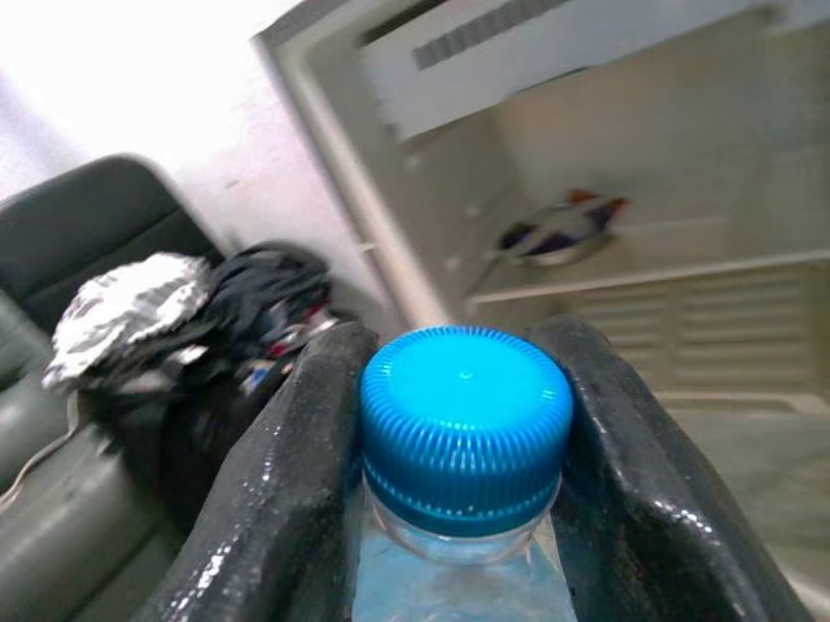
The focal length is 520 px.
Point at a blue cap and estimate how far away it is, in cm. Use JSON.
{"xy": [468, 407], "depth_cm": 6.7}
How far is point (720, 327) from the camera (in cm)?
65.0
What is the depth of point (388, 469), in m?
0.067
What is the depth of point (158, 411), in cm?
95.8
